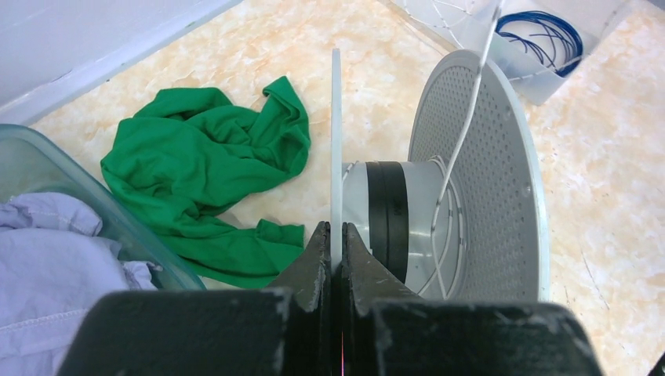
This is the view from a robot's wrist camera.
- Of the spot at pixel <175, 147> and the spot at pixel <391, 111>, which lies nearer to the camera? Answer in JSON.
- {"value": "spot at pixel <175, 147>"}
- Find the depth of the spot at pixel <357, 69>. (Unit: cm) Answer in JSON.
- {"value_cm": 48.3}
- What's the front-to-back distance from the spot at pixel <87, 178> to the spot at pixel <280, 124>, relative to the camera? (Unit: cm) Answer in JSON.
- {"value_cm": 9.9}
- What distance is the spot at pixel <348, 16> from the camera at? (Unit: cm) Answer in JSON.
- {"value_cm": 52.0}
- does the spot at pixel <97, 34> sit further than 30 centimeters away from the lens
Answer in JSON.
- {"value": true}
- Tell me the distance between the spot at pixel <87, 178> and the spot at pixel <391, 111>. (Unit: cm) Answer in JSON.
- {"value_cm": 35.7}
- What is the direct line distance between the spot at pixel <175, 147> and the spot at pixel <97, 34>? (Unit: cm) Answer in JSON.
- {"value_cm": 24.7}
